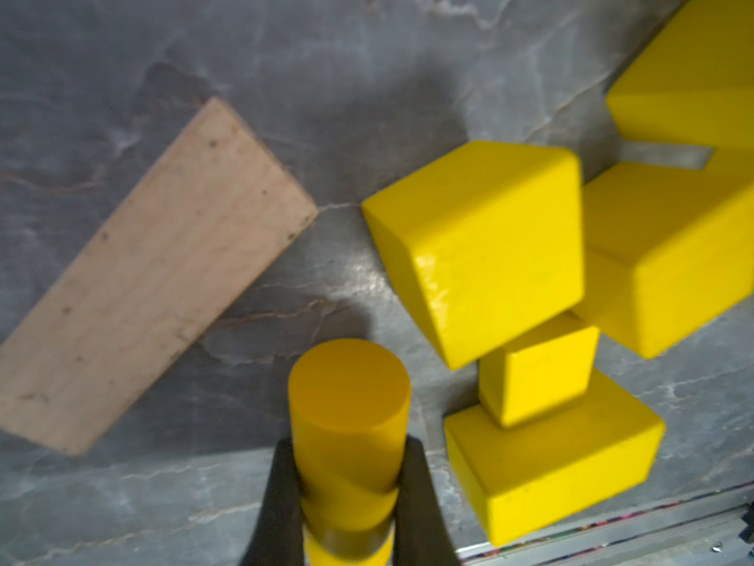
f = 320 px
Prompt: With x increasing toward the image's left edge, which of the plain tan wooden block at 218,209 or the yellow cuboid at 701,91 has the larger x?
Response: the plain tan wooden block

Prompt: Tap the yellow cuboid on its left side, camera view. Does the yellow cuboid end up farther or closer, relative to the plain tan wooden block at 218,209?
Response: farther

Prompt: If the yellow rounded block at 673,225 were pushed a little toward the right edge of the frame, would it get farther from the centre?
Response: yes

